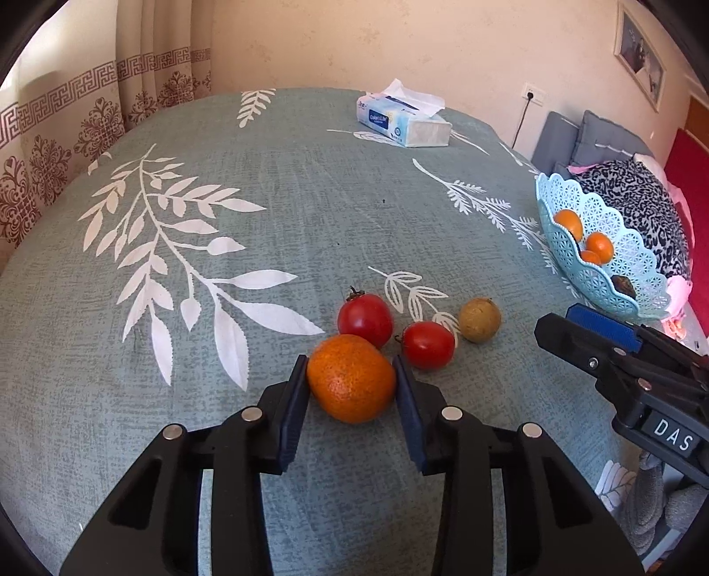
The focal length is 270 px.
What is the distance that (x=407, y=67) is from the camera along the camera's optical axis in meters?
0.833

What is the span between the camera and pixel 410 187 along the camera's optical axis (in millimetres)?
257

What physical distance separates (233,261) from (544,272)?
10.19 inches

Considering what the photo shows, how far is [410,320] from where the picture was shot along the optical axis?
15.8 centimetres

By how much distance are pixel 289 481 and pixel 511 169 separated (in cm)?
47.8

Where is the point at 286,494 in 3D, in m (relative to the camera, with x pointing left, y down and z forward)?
(0.028, 0.085, 0.089)

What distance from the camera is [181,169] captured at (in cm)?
23.3

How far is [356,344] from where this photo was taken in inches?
4.19

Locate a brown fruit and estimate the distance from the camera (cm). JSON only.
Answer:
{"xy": [479, 319], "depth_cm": 14.1}

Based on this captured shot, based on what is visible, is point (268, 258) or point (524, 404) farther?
point (268, 258)

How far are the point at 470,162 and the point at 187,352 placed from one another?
395mm

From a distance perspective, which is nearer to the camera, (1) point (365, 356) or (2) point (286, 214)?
(1) point (365, 356)

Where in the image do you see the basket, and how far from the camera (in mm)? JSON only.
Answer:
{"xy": [570, 242], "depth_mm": 161}

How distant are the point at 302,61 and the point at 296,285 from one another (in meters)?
1.085

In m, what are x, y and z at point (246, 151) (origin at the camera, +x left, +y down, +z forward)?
(0.121, -0.162, 0.267)

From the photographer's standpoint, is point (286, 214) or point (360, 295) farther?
point (286, 214)

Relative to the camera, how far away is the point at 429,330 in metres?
0.130

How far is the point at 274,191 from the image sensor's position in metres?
0.224

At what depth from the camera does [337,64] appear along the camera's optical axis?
797mm
